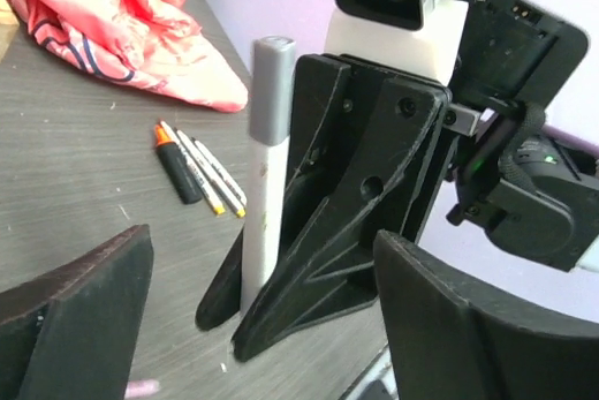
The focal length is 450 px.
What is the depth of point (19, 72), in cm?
42.9
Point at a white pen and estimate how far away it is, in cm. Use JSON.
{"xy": [272, 88], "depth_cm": 12.9}
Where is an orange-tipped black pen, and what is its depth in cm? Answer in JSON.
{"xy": [169, 155], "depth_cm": 49.8}
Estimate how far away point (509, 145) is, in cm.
23.9
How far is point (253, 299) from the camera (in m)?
0.171
